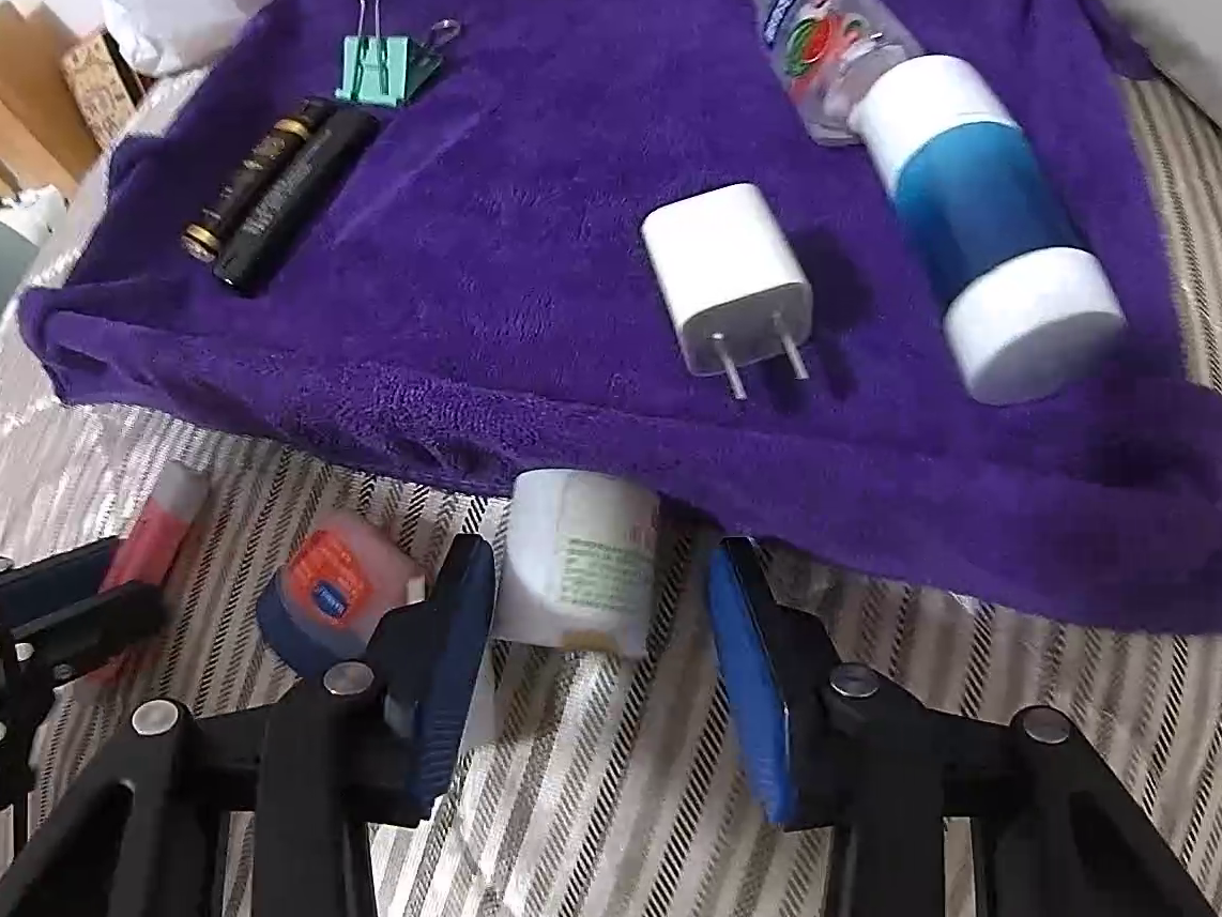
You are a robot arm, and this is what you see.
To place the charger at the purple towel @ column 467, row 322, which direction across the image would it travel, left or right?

left

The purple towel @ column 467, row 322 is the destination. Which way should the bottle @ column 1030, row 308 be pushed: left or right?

left

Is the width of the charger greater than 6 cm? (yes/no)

no

